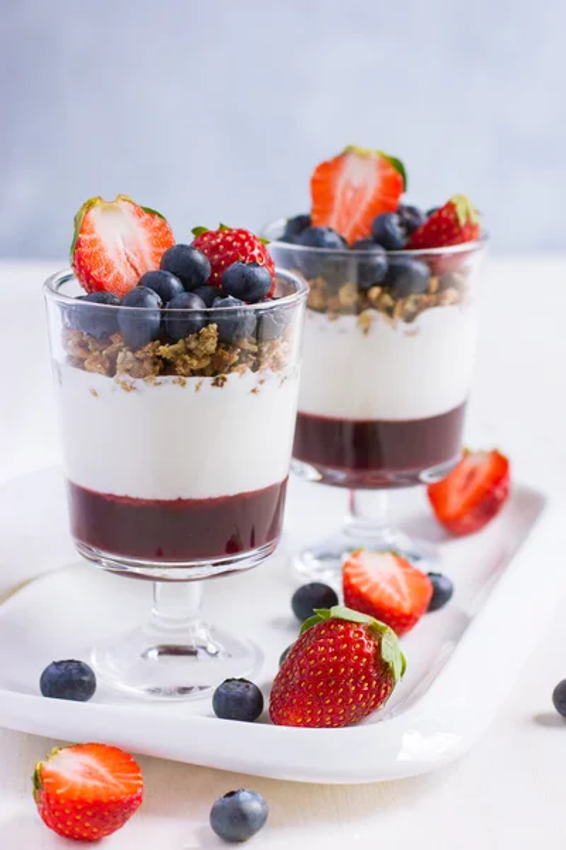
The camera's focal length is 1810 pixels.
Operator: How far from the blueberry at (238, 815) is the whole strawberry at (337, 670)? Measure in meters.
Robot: Straight line: 0.057 m.
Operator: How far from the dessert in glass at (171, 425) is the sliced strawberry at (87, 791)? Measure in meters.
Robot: Straight line: 0.106 m.
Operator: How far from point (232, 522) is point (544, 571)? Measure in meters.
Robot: Straight line: 0.133 m.
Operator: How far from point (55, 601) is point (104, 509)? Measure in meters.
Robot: Straight line: 0.078 m.
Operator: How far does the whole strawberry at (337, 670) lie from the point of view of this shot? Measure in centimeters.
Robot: I'd estimate 49.3 cm.
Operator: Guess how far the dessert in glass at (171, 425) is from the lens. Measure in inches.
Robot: Roughly 19.8 in.
